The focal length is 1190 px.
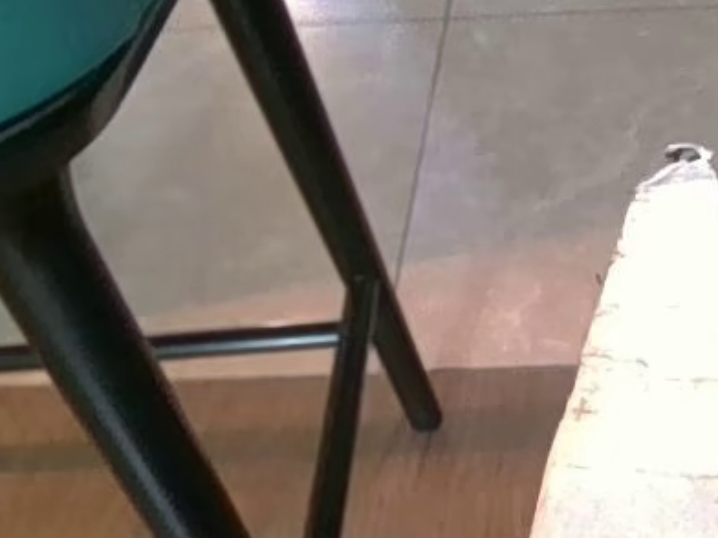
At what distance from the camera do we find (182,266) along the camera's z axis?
1.219 metres

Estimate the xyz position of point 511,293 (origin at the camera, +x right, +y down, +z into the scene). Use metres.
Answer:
(0.146, 0.023, 1.109)

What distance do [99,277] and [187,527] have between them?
127 millimetres

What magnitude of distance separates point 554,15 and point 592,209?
0.388m

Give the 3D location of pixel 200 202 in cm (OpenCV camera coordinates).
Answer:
(-15.6, -7.0, 129.6)

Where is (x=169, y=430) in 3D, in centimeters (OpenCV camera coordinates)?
(-7.5, 6.7, 52.0)

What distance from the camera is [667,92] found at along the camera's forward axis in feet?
4.292

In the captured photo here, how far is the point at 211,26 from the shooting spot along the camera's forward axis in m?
1.570

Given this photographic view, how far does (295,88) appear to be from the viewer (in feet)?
2.379

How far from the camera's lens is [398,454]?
0.991 meters

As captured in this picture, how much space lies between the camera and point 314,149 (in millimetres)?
759

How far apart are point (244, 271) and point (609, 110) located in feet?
1.427

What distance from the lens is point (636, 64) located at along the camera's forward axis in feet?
4.451

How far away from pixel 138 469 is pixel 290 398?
552 millimetres

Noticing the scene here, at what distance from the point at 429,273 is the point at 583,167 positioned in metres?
0.215

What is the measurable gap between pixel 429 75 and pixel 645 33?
0.269 meters

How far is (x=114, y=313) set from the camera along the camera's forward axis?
48.7 cm

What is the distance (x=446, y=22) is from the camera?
58.77 inches
